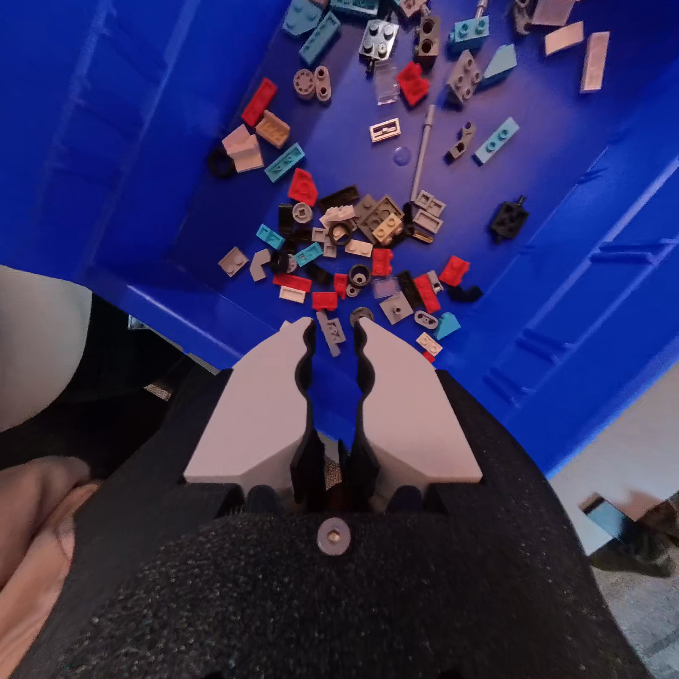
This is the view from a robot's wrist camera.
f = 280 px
ok so point 628,233 and point 328,174, which one is further away from the camera in this shot Answer: Point 328,174
Please give distance of point 628,233 from point 328,174. Round it. Answer: 6 inches
What's the camera depth reading for point 356,119? Round it. Answer: 6 inches
Report the depth value at point 83,60. Round it. Answer: 4 inches
How much distance separates the camera from point 203,104? Round it. Answer: 6 inches
how far point 356,119 from point 258,423
Round it. Answer: 7 inches
Depth of point 258,423 from the viewer? Round it. Answer: 3 inches
Quick one: depth of point 236,406? Round it. Answer: 3 inches
